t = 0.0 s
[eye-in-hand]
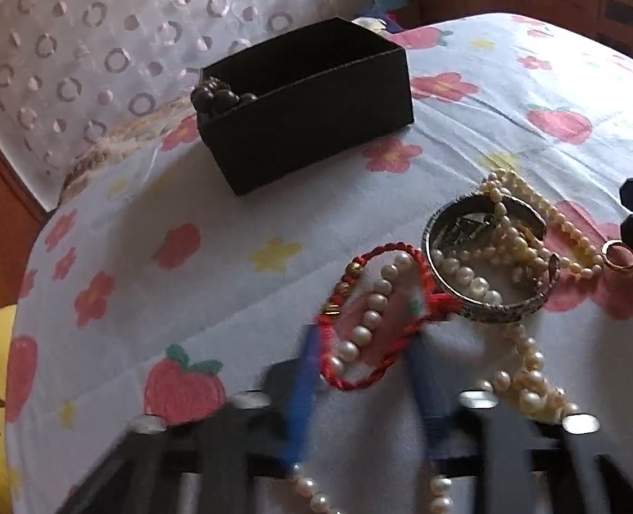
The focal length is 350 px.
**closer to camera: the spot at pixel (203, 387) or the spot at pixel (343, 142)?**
spot at pixel (203, 387)

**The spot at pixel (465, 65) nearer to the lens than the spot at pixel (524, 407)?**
No.

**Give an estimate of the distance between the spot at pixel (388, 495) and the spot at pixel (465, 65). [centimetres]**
31.9

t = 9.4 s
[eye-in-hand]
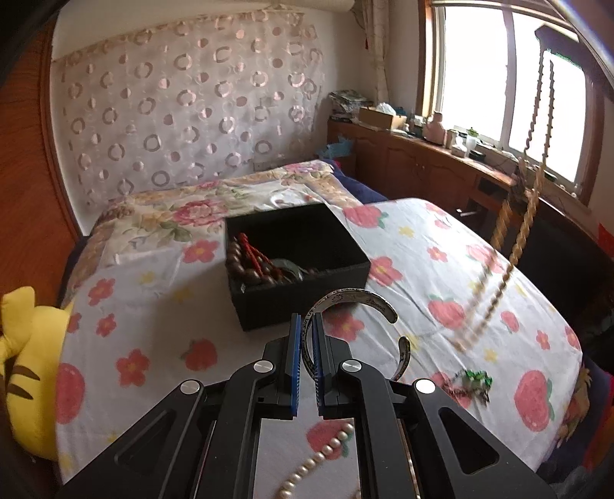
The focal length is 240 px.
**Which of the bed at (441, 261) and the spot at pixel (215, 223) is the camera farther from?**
spot at pixel (215, 223)

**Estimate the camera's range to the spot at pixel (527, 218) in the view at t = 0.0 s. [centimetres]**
12.9

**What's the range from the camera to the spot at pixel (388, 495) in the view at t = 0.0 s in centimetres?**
9.6

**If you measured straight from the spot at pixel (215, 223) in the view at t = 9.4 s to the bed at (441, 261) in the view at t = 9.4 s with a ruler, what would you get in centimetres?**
82.1

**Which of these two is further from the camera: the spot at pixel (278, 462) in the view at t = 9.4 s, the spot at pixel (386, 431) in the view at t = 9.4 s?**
spot at pixel (278, 462) in the view at t = 9.4 s

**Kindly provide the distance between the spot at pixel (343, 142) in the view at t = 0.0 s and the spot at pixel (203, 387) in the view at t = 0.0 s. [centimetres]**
16.2

